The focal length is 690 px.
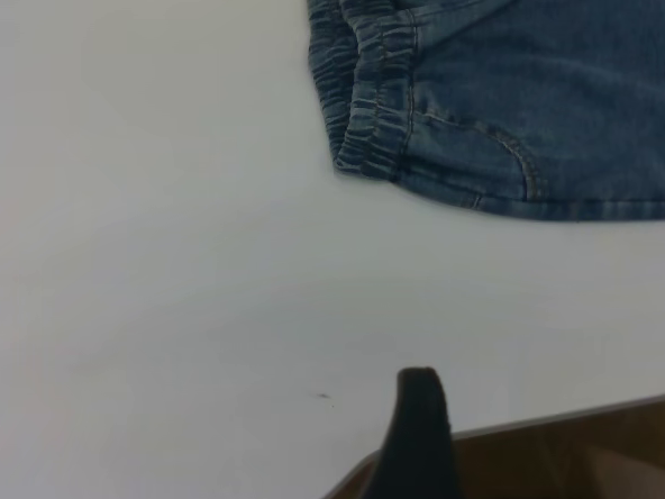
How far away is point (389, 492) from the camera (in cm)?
8.5

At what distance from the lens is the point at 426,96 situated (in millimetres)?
473

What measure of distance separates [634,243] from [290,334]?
226mm

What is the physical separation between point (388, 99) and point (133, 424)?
263mm

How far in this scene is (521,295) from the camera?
0.422 metres

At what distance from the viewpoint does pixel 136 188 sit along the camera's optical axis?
0.482 m

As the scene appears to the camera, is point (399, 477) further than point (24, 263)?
No

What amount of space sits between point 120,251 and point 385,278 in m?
0.175

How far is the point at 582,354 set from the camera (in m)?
0.398

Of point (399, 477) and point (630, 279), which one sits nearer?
point (399, 477)

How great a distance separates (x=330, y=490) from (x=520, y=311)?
0.508 ft

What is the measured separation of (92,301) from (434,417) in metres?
0.373

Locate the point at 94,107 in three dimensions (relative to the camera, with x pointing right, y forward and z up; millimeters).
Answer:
(-174, 516, 104)

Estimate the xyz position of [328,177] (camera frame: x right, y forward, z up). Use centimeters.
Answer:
(-0.3, 47.9, 5.1)

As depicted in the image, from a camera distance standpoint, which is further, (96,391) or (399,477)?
(96,391)

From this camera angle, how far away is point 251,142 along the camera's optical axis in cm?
49.7

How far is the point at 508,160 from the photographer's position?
1.501 ft

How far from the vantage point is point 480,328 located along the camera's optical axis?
0.412 metres

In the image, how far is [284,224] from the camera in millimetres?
461

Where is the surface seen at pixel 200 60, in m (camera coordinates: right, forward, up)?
(-0.101, 0.539, 0.146)

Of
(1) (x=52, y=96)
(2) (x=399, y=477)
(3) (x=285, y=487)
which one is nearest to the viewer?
(2) (x=399, y=477)

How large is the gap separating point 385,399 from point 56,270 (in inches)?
8.98

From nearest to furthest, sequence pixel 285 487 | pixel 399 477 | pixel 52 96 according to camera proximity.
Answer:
pixel 399 477
pixel 285 487
pixel 52 96
